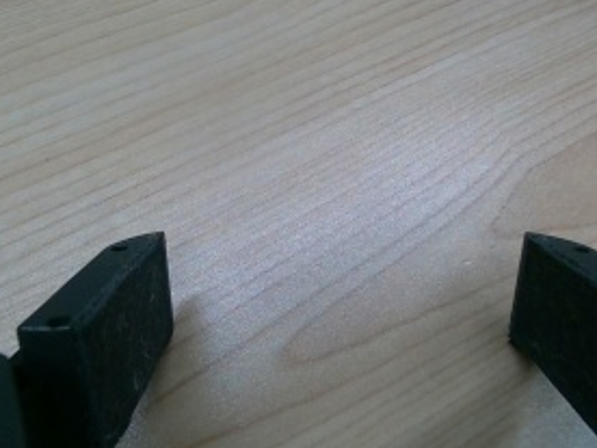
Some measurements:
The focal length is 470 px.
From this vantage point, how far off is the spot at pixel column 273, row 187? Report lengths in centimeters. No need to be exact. 12 cm
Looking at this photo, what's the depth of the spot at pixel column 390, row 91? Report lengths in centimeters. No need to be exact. 14 cm
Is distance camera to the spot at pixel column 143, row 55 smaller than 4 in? No
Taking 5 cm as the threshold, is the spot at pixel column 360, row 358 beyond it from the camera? Yes
